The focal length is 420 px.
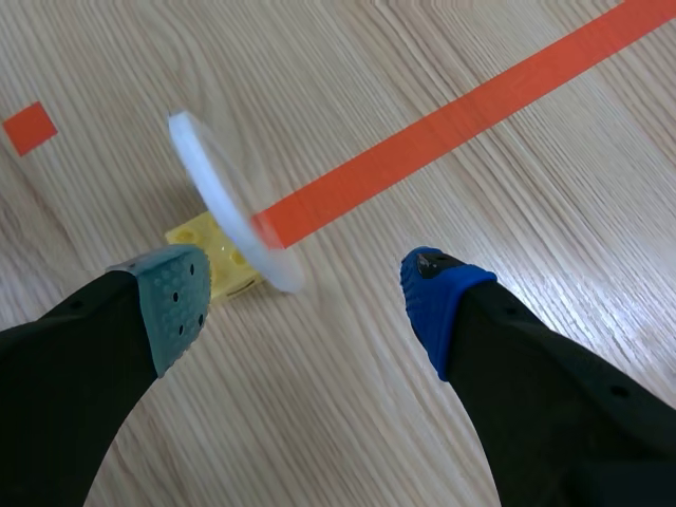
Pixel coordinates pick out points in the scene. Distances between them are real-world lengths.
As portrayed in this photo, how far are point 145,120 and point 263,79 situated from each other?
5.8 cm

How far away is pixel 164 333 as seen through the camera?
116 mm

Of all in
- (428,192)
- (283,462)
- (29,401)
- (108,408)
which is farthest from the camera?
(428,192)

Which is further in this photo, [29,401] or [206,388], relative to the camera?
[206,388]

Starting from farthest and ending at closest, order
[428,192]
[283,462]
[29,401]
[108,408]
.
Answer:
[428,192] > [283,462] > [108,408] > [29,401]

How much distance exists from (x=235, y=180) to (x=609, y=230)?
0.168 m

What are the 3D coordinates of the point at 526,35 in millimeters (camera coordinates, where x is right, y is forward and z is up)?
(89, 199, 105)

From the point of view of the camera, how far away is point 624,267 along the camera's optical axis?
0.581ft

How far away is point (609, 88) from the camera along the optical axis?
193 millimetres

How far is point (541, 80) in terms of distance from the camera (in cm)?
19.4

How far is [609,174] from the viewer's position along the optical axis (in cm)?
18.5

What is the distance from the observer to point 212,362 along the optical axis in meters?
0.171

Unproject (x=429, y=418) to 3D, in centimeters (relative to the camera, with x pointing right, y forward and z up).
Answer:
(3.5, 16.6, -6.8)

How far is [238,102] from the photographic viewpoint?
0.632 ft

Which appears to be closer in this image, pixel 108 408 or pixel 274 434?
pixel 108 408

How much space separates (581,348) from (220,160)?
161mm

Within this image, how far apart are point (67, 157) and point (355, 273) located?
0.143 m

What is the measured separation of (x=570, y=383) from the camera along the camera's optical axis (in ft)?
0.232

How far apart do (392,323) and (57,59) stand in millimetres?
203

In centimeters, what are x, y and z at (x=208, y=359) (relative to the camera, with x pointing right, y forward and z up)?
(-5.6, 17.1, -4.5)

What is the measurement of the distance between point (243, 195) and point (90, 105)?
0.289 ft

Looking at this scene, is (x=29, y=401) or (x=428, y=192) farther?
(x=428, y=192)

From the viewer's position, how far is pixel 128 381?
10.2 cm
